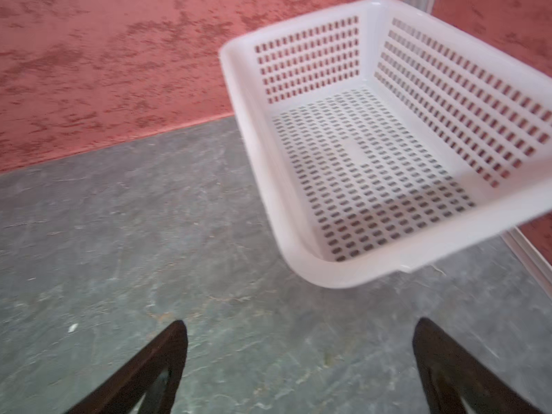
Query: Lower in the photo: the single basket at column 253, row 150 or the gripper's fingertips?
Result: the gripper's fingertips
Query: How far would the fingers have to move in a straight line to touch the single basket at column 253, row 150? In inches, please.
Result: roughly 5.6 inches
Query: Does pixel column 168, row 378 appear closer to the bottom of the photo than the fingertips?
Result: yes
